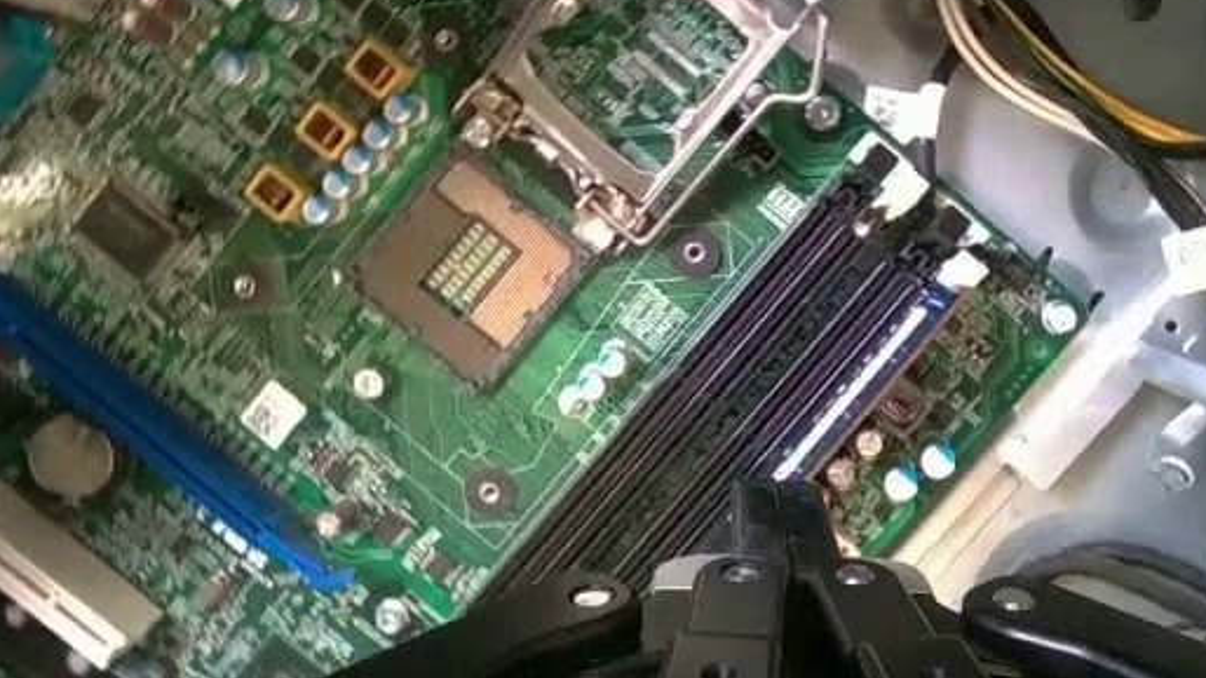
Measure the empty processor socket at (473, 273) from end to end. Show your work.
Physical size ≈ 4.0 cm
Opposite edges: (403, 214), (538, 327)
Size in pixels = √((538 - 403)² + (327 - 214)²) = 176 px
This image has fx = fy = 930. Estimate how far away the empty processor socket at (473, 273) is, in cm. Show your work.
Depth = focal length · physical size / size in pixels = 930 · 4.0 / 176 = 21.1 cm
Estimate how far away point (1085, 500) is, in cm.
23.2
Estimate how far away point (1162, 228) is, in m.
0.22
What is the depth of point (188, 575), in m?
0.22
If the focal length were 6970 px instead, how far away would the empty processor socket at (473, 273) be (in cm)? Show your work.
Depth = focal length · physical size / size in pixels = 6970 · 4.0 / 176 = 158.4 cm
